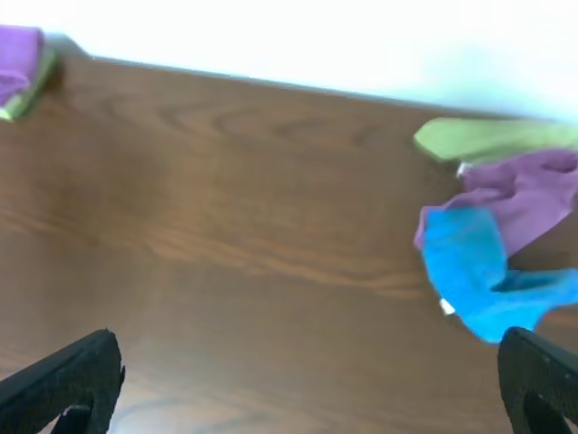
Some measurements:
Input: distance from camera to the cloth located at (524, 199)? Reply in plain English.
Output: It's about 545mm away.
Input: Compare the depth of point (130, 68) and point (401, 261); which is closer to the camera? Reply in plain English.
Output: Point (401, 261) is the nearer one.
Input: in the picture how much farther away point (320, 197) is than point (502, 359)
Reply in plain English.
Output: My estimate is 520mm.
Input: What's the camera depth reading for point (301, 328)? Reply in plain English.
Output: Estimated at 536mm.
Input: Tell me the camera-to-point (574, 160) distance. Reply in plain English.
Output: 551mm from the camera.
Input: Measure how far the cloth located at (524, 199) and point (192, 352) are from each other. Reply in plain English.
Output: About 511mm.
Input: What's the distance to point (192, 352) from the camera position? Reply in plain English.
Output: That's 526mm.
